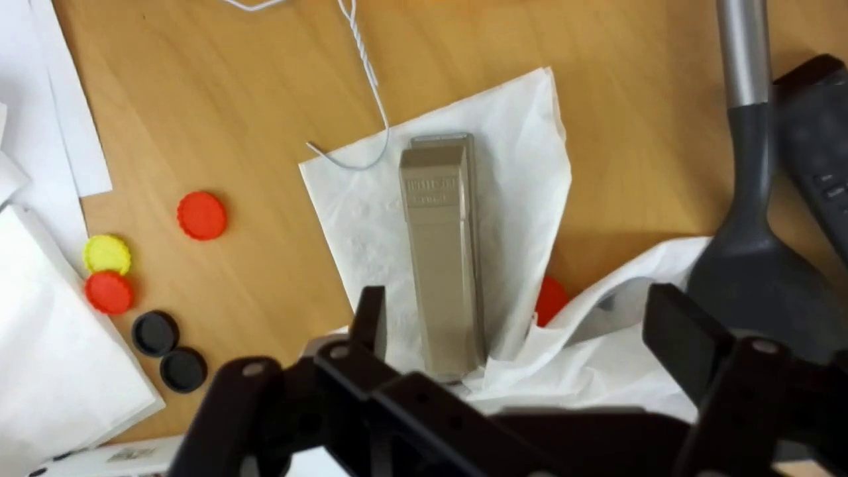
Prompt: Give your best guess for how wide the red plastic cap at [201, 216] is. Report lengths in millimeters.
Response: 35 mm, roughly.

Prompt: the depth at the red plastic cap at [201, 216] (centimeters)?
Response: Estimated at 31.9 cm.

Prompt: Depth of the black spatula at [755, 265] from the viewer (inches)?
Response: Somewhere near 10.7 in.

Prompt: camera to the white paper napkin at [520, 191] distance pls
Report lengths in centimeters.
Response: Close to 27.5 cm.

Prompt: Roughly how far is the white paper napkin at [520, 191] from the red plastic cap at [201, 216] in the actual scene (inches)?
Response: Around 8.1 in, point to point.

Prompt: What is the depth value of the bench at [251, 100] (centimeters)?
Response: Somewhere near 30.6 cm.

